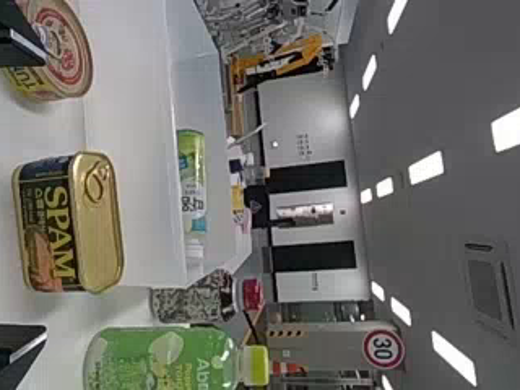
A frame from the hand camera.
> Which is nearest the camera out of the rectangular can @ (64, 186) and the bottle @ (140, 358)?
rectangular can
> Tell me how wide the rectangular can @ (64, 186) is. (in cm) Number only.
7.3
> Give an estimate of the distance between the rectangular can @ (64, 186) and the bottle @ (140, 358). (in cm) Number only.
16.0
